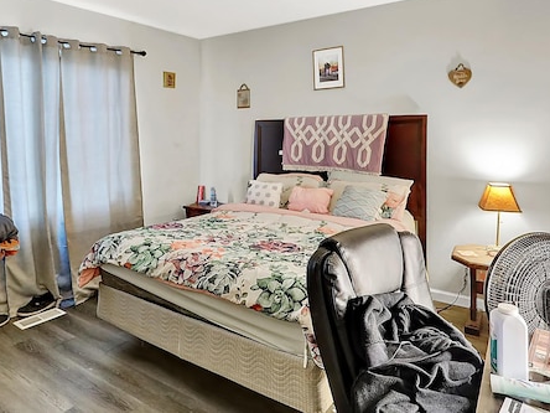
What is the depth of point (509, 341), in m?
0.920
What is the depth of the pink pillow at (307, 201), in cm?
352.1
